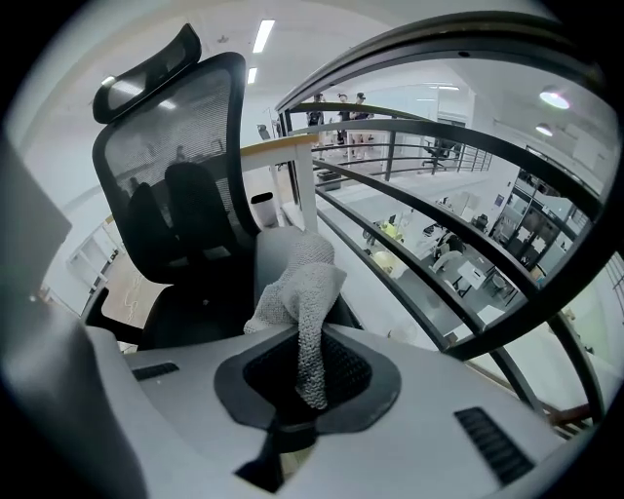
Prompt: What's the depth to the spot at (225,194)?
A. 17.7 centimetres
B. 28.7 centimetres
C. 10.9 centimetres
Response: B

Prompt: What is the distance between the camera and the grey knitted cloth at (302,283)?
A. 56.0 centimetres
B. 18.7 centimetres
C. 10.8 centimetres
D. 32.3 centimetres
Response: C

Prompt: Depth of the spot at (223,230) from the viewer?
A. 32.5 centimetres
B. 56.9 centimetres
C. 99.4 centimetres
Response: A

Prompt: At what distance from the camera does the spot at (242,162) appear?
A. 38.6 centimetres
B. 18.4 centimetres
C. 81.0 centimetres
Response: A

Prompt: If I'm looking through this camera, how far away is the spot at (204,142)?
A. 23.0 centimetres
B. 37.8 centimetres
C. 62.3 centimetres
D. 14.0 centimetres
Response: A

